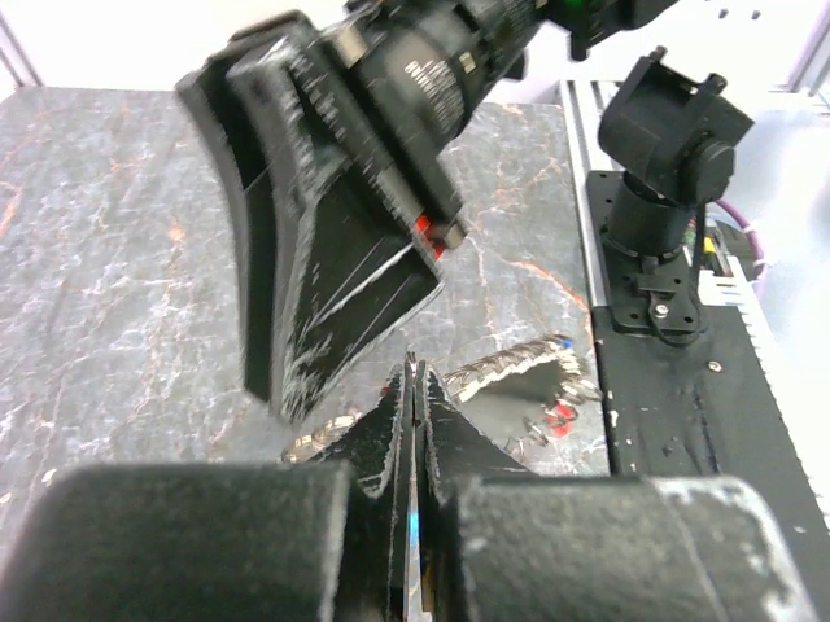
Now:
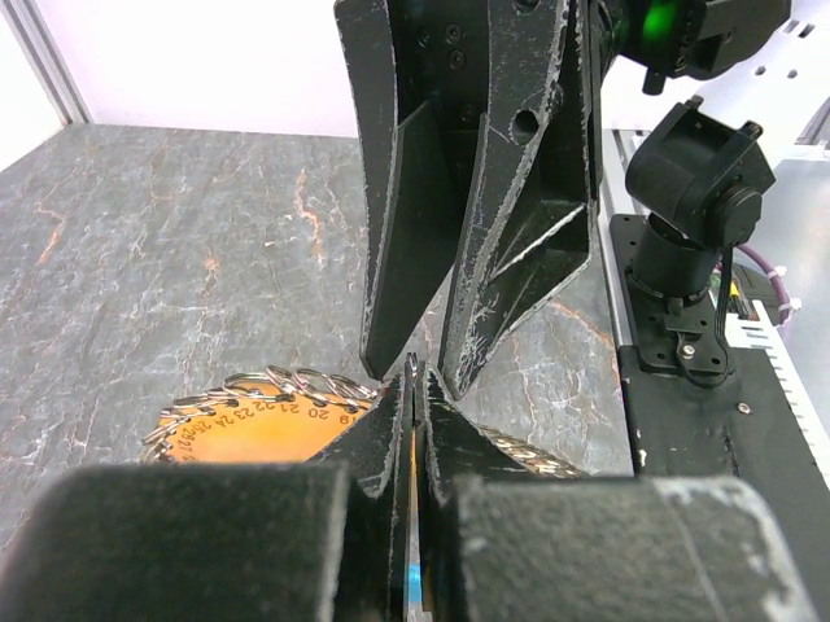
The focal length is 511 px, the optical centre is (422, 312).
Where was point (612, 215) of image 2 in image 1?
[589, 172]
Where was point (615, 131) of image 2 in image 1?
[593, 82]
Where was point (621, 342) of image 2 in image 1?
[595, 303]
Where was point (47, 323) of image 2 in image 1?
[7, 301]
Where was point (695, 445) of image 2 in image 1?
[666, 404]
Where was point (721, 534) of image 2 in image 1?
on the gripper
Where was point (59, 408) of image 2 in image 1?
[23, 389]
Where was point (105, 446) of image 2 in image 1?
[73, 426]
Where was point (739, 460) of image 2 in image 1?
[709, 418]
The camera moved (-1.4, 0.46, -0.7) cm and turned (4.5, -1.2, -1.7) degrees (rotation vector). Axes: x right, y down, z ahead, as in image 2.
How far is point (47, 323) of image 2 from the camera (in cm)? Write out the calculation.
Same point in image 1: (7, 301)
Lens distortion: small
Corrected for the turn = (7, 301) rotated by (-4.5, 1.2, 1.7) degrees = (24, 329)
Disparity in x = 24 − 47 = -23 px
Pixels from centre = 24 − 422 = -398 px
Depth = (focal length × move right − pixels from centre × move ahead) / disparity = (511 × (-1.4) − (-398) × (-0.7)) / (-23) = (-715.4 − 278.6) / (-23) = -994 / (-23) = 43.2 cm
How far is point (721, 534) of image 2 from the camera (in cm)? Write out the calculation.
Same point in image 1: it moves with the camera, so can't triangulate
Depth by eye ≈ 3.1 cm
